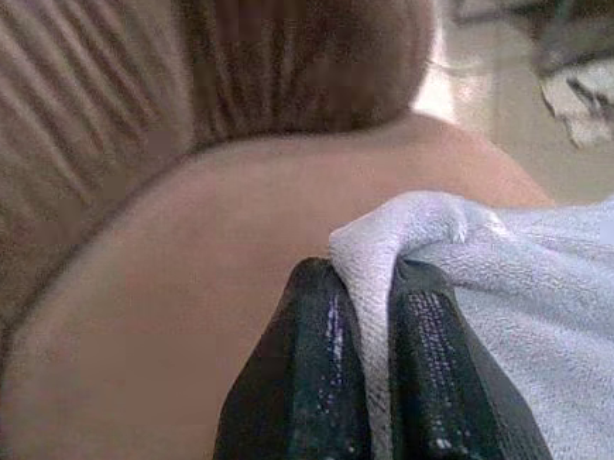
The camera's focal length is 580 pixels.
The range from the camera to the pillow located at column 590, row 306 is 112 millimeters.
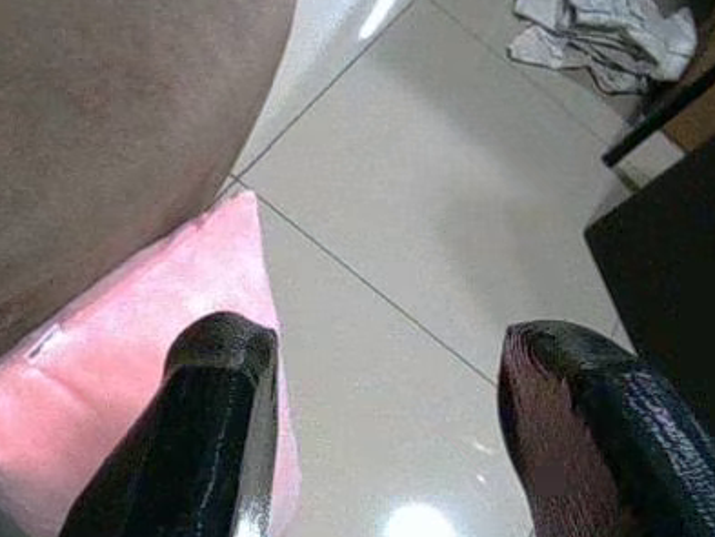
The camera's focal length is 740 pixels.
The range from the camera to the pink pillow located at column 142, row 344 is 481 millimeters.
